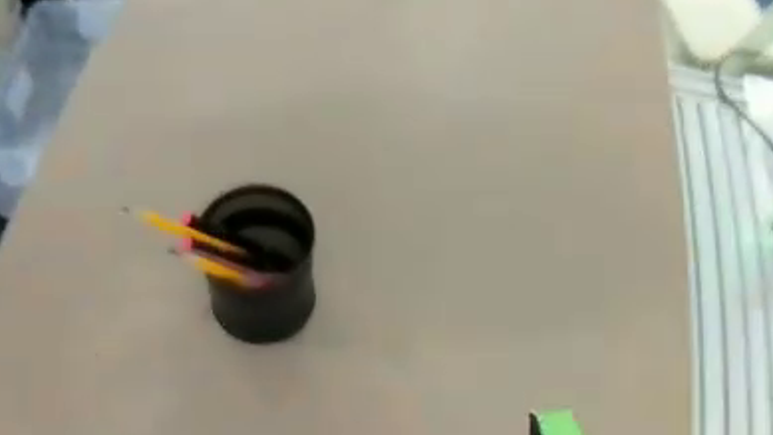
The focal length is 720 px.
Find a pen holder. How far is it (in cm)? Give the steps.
Location: (263, 219)
Opposite edges: (249, 185), (275, 339)
Apparent size = √((275 − 249)² + (339 − 185)²) = 156 px
Real size ≈ 11.8 cm
Depth = focal length × real size / apparent size = 720 × 11.8 / 156 = 54.5 cm
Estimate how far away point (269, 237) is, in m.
0.53
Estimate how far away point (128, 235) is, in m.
0.60
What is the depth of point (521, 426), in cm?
51.8
